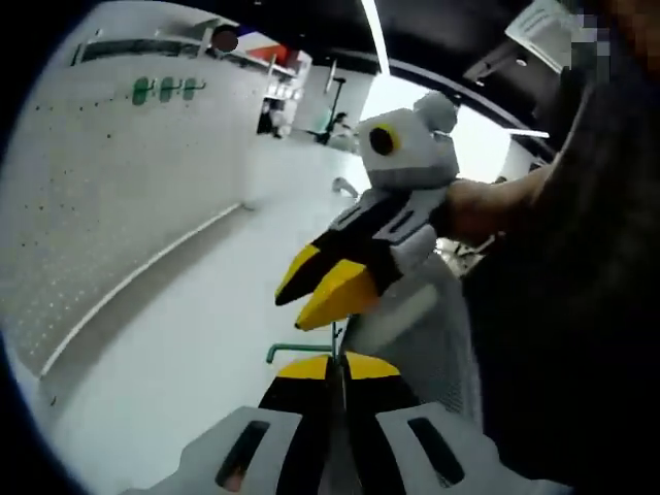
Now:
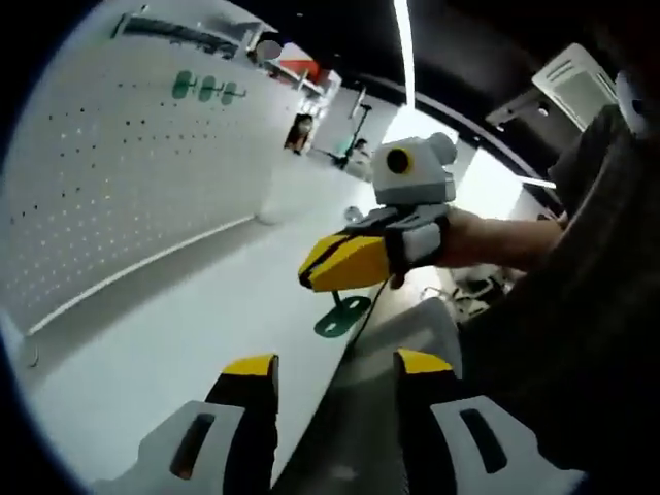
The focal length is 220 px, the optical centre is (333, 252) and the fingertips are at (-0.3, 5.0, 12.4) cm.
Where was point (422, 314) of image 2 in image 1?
[423, 271]
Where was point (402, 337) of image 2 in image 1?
[407, 299]
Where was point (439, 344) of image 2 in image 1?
[443, 299]
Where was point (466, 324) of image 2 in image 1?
[470, 276]
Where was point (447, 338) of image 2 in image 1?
[450, 293]
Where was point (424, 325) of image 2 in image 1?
[426, 283]
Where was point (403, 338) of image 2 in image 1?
[408, 300]
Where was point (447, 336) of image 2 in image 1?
[450, 291]
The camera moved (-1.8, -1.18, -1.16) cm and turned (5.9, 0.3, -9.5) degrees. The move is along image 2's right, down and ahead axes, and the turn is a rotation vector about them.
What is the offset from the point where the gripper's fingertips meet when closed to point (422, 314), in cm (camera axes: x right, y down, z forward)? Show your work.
Match in image 1: (423, 271)
Lens distortion: small
Without the rotation = (423, 271) rotated by (-5.9, -0.3, 9.5) degrees = (417, 309)
Parallax in x = 417 - 422 = -5 px, too small to triangulate
Depth by eye ≈ 30.8 cm
Right of the camera ≈ 13.6 cm
Down from the camera ≈ 9.5 cm
Offset = (right, down, depth) - fingertips = (13.6, 9.5, 30.8) - (-0.3, 5.0, 12.4) = (13.9, 4.5, 18.4) cm
Between the fingers? no
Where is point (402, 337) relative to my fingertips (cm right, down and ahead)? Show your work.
Match in image 1: (407, 299)
Lens distortion: small
Without the rotation = (407, 299) rotated by (-5.9, -0.3, 9.5) degrees = (397, 335)
Parallax in x = 397 - 402 = -5 px, too small to triangulate
Depth by eye ≈ 31.3 cm
Right of the camera ≈ 10.8 cm
Down from the camera ≈ 13.4 cm
Offset = (right, down, depth) - fingertips = (10.8, 13.4, 31.3) - (-0.3, 5.0, 12.4) = (11.1, 8.4, 18.9) cm
Between the fingers? no
